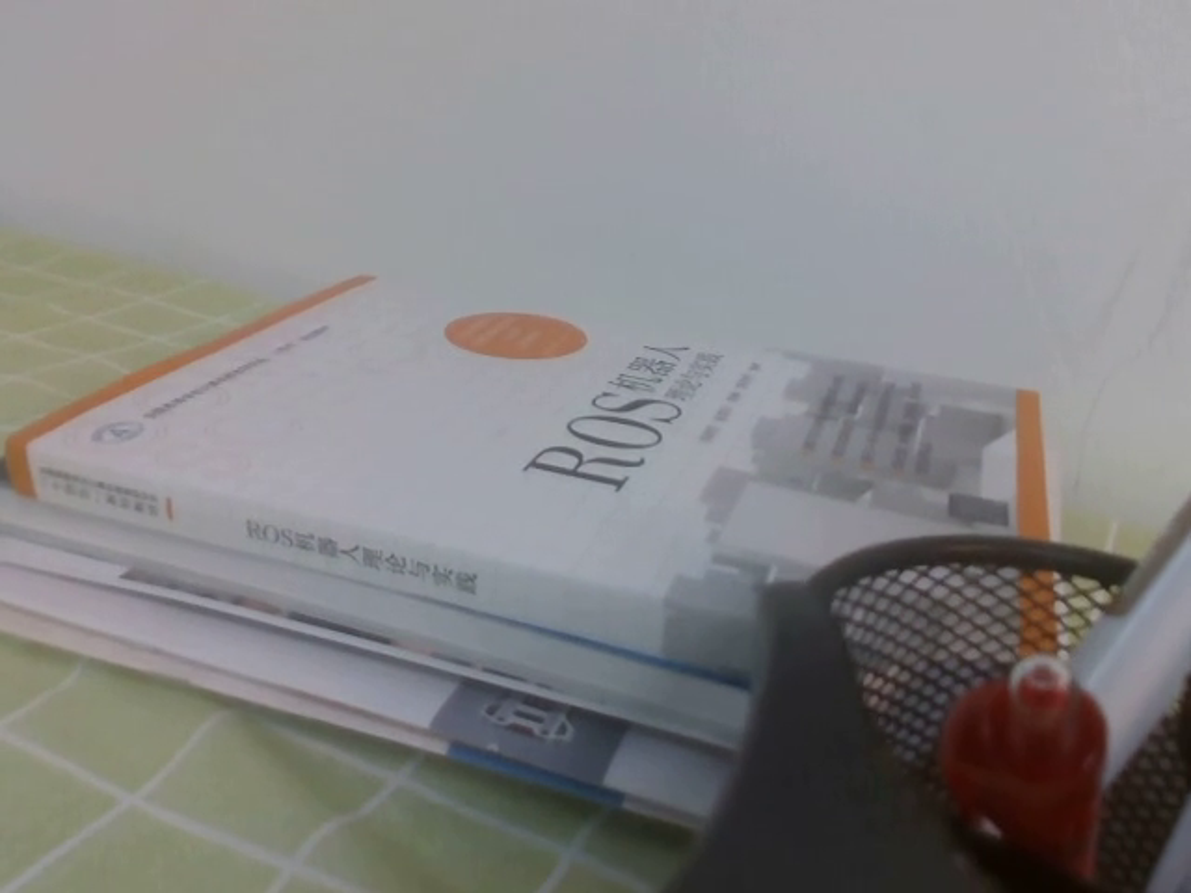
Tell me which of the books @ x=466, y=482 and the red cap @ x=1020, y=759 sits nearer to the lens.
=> Comparing the books @ x=466, y=482 with the red cap @ x=1020, y=759, the nearer to the camera is the red cap.
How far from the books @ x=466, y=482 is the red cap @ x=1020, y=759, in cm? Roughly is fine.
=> The estimated distance from the books @ x=466, y=482 to the red cap @ x=1020, y=759 is 20 centimeters.
